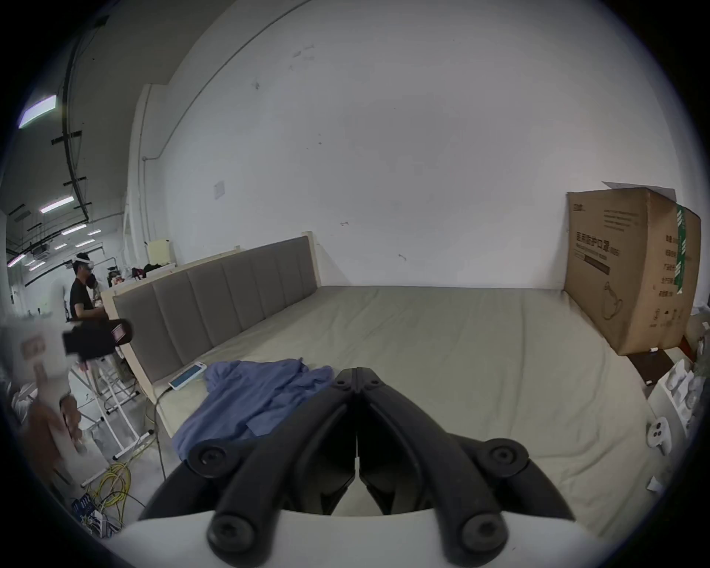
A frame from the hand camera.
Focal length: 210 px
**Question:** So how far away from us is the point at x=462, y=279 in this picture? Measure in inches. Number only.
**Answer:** 39.8

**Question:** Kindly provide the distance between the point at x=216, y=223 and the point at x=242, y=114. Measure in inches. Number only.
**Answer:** 45.7

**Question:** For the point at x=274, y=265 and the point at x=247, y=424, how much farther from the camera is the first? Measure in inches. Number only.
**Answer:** 27.8

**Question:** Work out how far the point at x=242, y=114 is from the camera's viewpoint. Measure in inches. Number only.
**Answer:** 51.1

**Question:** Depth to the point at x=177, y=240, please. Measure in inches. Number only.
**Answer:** 106.0

